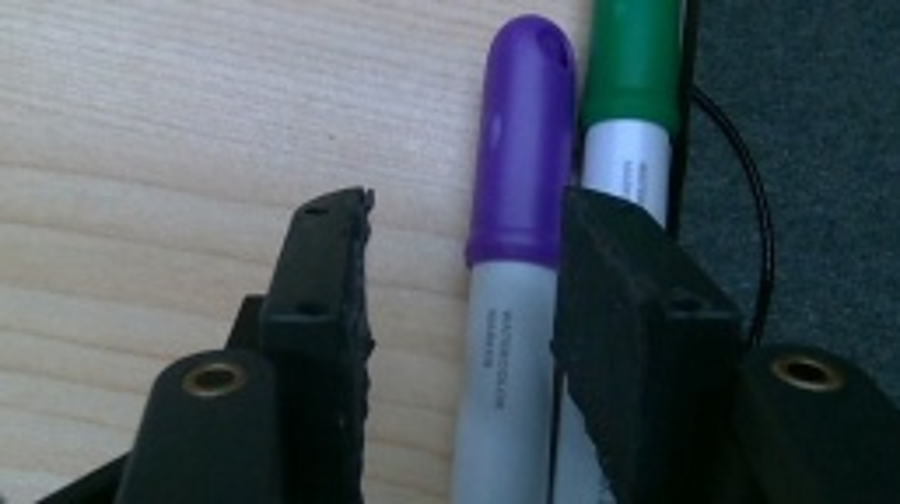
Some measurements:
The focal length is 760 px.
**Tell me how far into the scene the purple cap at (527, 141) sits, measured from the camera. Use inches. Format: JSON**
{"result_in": 5.0}

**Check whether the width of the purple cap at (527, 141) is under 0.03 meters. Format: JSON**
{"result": true}

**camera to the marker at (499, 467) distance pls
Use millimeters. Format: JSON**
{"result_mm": 112}

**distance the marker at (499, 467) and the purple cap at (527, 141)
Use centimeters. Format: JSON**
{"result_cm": 5.2}

